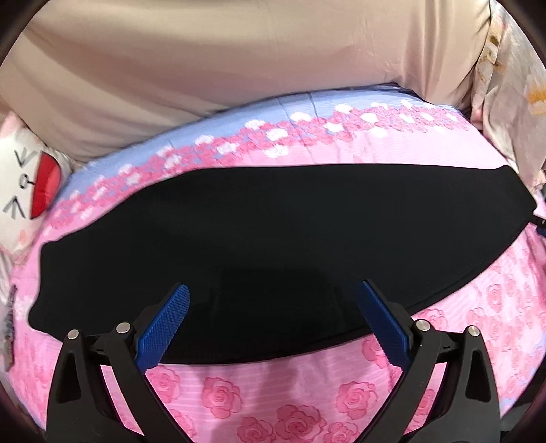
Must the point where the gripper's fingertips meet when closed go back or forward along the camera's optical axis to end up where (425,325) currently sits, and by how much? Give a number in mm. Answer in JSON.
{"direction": "back", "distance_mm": 69}

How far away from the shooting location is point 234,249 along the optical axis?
19.9 cm

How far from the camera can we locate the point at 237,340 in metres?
0.148

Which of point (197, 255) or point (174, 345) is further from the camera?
point (197, 255)

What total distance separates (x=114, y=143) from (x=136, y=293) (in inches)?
17.07

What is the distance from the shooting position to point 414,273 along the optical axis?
16.0 centimetres

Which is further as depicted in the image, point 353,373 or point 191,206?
point 191,206

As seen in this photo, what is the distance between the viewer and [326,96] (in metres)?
0.410

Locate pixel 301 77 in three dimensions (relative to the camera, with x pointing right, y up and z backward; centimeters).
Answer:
(6.1, 29.1, -34.9)

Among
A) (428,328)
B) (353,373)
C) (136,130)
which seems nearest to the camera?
(428,328)

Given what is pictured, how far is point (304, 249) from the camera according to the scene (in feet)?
0.631

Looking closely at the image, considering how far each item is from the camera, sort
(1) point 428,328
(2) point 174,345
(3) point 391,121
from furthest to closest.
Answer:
(3) point 391,121 > (2) point 174,345 > (1) point 428,328

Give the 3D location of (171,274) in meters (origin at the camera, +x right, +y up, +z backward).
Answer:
(-0.099, -0.052, -0.187)

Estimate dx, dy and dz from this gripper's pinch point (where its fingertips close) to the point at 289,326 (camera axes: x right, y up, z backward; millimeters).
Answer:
(14, -48, -21)

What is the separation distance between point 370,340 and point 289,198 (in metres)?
0.166

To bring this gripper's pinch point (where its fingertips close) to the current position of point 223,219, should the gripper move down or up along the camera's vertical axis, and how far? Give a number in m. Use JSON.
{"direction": "up", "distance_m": 0.036}

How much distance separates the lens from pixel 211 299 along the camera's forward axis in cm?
17.0

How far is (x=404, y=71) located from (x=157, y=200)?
0.599m

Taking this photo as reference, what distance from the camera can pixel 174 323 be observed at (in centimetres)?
8.9

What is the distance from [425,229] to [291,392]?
20.7 centimetres

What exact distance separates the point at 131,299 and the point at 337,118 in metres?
0.434

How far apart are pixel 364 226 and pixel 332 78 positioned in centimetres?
35.3

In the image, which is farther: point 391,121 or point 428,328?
point 391,121

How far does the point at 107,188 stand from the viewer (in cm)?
33.3

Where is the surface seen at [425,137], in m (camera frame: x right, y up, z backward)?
(0.301, 0.166, -0.306)

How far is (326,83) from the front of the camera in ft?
1.248

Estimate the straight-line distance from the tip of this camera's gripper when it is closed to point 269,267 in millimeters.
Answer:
54
